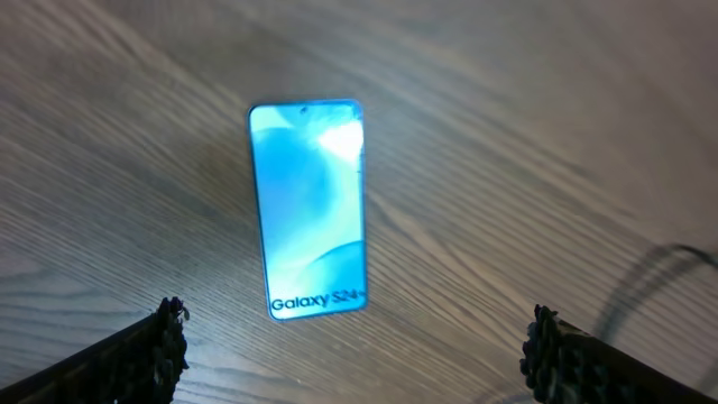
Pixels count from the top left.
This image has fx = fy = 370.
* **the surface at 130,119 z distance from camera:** 232 millimetres.
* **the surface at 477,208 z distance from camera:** 299 millimetres.
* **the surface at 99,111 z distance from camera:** 227 millimetres.
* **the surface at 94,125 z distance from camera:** 228 millimetres.
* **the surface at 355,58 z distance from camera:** 254 millimetres.
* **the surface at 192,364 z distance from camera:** 274 millimetres.
